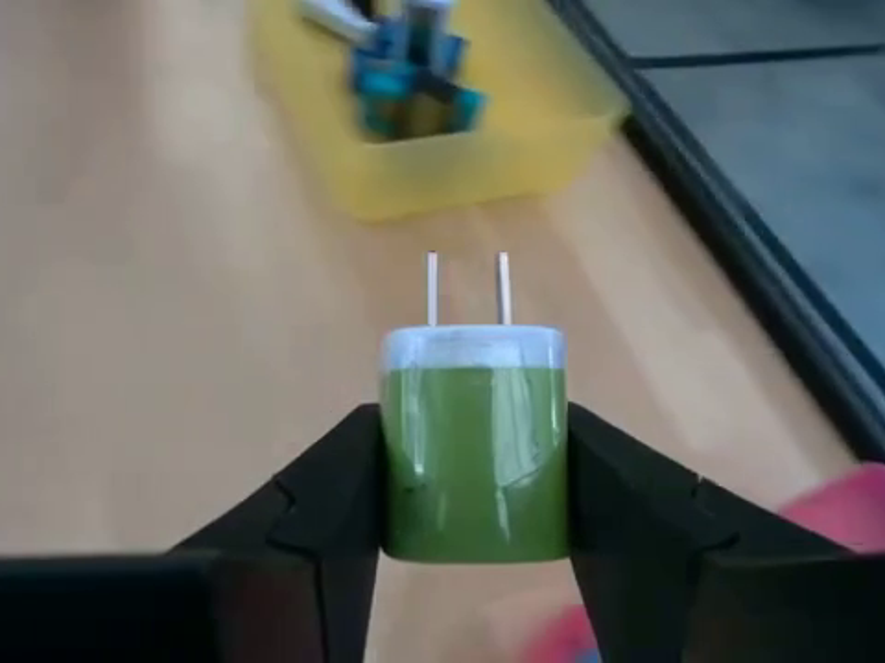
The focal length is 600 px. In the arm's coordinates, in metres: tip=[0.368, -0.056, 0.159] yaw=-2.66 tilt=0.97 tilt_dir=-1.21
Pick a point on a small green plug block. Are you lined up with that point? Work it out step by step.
Small green plug block: at (474, 452)
Spot straight below the gripper: (475, 432)
Offset right in the picture ≈ -0.006 m
Offset up in the picture ≈ -0.012 m
Picture right, in the arm's axes = (cos(yaw), sin(yaw)) = (cos(-2.66), sin(-2.66)) = (-0.886, -0.463)
Picture up, in the arm's axes = (-sin(yaw), cos(yaw)) = (0.463, -0.886)
Move = offset right * picture right + offset up * picture up = -0.006 * (-0.886, -0.463) + (-0.012) * (0.463, -0.886) = (0.000, 0.013) m
Target = tip + move = (0.368, -0.056) + (0.000, 0.013) = (0.368, -0.043) m
Distance to move = sqrt(0.000^2 + 0.013^2) = 0.013 m
Lined up (within 0.02 m)? 0.013 < 0.02, so yes
